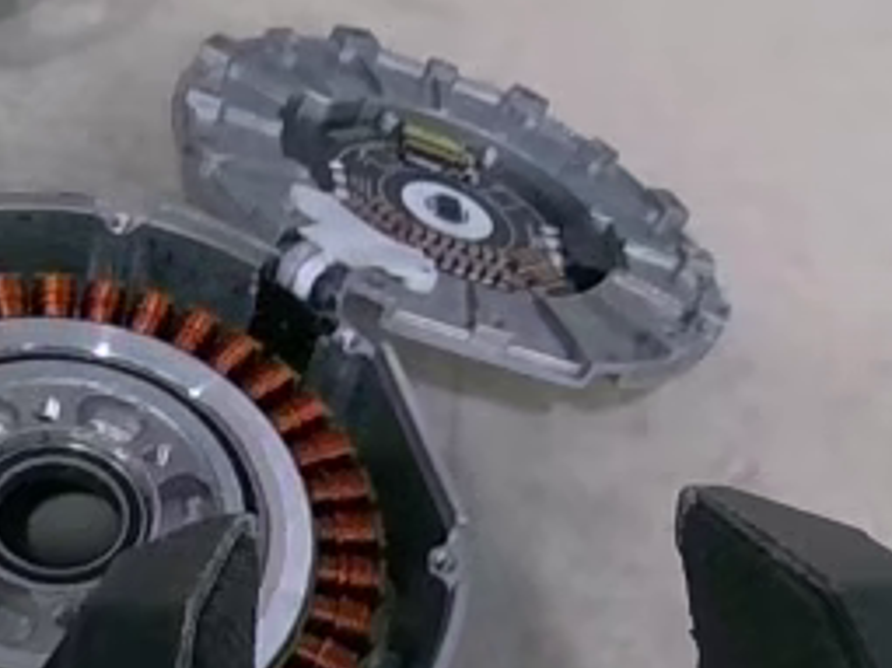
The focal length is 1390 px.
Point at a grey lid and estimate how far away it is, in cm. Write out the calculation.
Position in the image: (568, 278)
Edge pixels: (174, 110), (725, 306)
Size in pixels = √((725 - 174)² + (306 - 110)²) = 585 px
Real size ≈ 8.9 cm
Depth = focal length · real size / size in pixels = 1390 · 8.9 / 585 = 21.1 cm
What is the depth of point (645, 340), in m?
0.197
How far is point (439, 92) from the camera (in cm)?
24.0
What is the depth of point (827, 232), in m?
0.250
